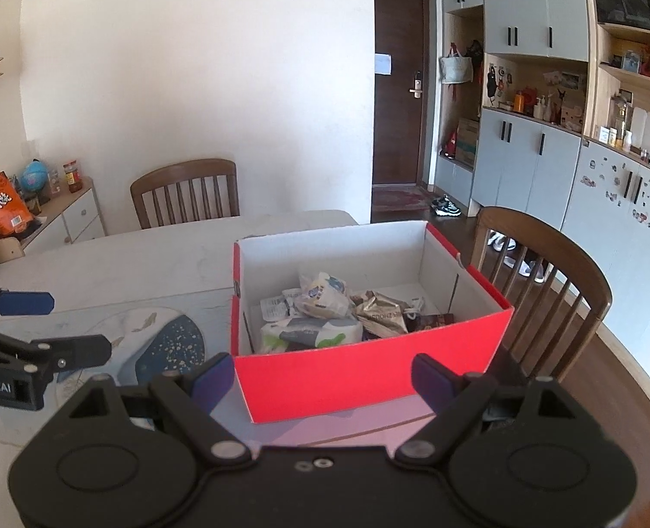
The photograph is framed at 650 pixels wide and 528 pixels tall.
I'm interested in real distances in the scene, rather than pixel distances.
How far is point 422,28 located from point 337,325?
3.279m

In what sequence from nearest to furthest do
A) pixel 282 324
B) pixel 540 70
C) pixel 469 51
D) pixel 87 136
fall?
pixel 282 324
pixel 87 136
pixel 540 70
pixel 469 51

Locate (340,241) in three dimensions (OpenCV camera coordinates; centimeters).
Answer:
(2.2, -3.2, 44.6)

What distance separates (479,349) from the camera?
1.008 feet

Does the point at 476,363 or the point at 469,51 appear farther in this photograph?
the point at 469,51

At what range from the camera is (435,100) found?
265.6cm

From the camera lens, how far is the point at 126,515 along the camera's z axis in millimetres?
31

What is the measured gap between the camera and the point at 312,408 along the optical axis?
0.299 m

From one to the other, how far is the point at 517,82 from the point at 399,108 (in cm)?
120.7

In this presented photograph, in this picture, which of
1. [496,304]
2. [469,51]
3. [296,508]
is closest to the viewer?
[296,508]

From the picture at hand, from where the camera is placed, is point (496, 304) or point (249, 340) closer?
point (496, 304)

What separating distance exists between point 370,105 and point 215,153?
0.698 m

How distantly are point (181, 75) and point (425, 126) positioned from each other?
8.335 feet

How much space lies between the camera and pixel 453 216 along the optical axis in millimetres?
2632

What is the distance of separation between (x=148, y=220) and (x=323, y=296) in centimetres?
112.2

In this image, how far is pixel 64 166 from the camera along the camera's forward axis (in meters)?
0.999

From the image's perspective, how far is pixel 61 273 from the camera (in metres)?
0.560

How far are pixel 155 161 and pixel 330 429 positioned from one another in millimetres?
1316

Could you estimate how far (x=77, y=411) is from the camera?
0.192 feet

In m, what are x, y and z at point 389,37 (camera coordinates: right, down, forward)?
(0.602, -2.140, 2.428)

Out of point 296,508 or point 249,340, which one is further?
point 249,340

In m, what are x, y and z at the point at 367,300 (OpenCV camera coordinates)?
(0.053, 0.045, 0.395)

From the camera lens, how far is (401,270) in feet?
1.614
